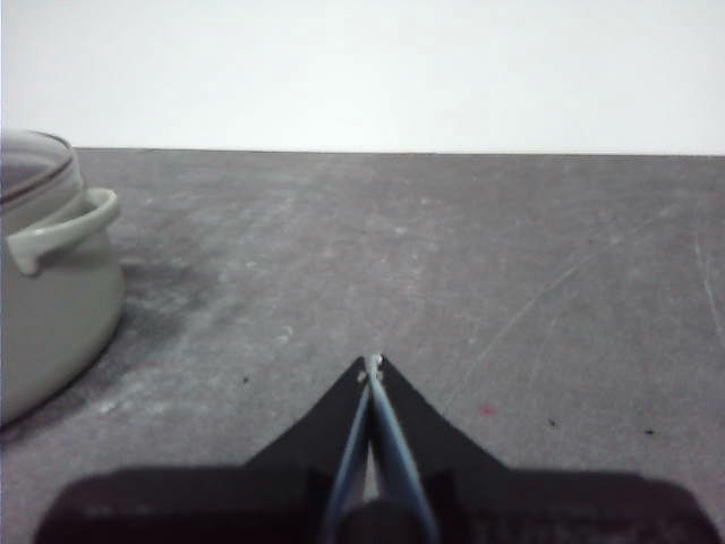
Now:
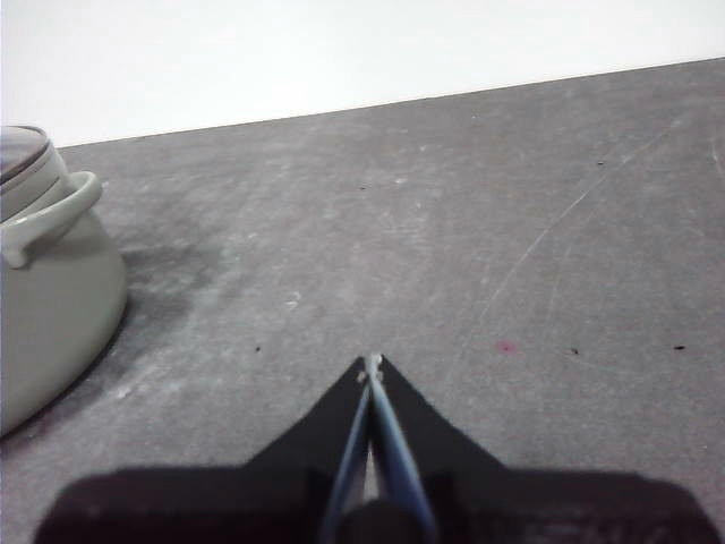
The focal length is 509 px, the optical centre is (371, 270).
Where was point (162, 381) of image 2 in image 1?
[147, 400]
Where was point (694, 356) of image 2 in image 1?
[663, 442]
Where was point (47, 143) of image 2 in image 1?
[71, 155]
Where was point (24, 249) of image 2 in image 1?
[37, 259]
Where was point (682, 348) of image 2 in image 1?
[652, 433]
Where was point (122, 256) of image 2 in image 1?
[122, 270]
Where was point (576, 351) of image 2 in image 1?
[553, 423]
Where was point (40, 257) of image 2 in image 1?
[49, 267]
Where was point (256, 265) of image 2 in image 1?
[252, 295]
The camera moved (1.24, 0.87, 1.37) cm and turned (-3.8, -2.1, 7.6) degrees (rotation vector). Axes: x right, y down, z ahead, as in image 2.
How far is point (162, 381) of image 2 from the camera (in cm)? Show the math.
Match in image 1: (147, 400)
Lens distortion: small
Without the rotation = (147, 400) rotated by (3.8, 2.1, -7.6) degrees = (189, 389)
Disparity in x = 189 − 162 = 27 px
Pixels from centre = 189 − 371 = -182 px
Depth = (focal length × move right − pixels from centre × move ahead) ÷ disparity = (509 × 1.24 − (-182) × 1.37) ÷ 27 = (631.16 − (-249.34)) ÷ 27 = 880.5 ÷ 27 = 32.6 cm
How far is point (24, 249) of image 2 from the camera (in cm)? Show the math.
Match in image 1: (37, 259)
Lens distortion: small
Without the rotation = (37, 259) rotated by (3.8, 2.1, -7.6) degrees = (62, 268)
Disparity in x = 62 − 24 = 38 px
Pixels from centre = 62 − 371 = -309 px
Depth = (focal length × move right − pixels from centre × move ahead) ÷ disparity = (509 × 1.24 − (-309) × 1.37) ÷ 38 = (631.16 − (-423.33)) ÷ 38 = 1054.49 ÷ 38 = 27.7 cm
